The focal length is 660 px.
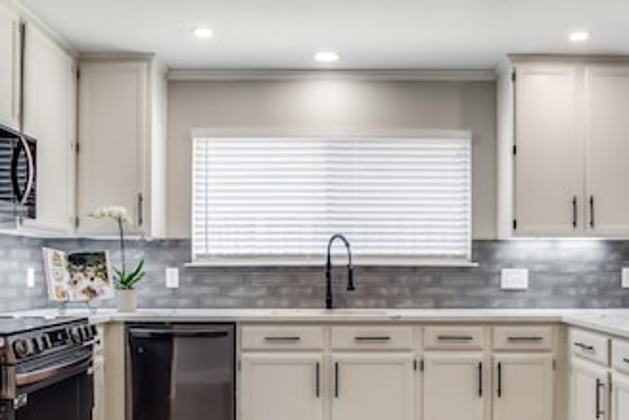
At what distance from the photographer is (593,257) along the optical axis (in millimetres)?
4023

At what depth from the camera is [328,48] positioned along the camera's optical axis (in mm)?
3808

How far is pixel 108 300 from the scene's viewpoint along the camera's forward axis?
4.18m

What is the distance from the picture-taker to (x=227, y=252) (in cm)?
421

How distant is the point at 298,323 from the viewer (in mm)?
3539

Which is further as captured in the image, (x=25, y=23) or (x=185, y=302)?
(x=185, y=302)

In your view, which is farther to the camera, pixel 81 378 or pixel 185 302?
pixel 185 302

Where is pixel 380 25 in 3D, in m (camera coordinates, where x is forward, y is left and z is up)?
(3.43, -0.34, 0.93)

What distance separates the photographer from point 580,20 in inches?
130

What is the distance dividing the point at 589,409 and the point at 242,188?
2416 millimetres

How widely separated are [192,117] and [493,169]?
1929mm

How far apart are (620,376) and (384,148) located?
2.06 metres

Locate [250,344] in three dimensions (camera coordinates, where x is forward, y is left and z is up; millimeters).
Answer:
(3551, 344, -733)

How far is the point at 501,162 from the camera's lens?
4.04m

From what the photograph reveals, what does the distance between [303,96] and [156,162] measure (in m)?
0.99

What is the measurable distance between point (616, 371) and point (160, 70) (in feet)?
10.0

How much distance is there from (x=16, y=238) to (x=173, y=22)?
5.10ft

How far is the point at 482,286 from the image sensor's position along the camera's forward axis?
13.3ft

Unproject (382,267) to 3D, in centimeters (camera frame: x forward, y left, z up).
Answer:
(412, -43, -37)

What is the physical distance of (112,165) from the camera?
3990 mm

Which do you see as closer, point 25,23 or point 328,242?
point 25,23
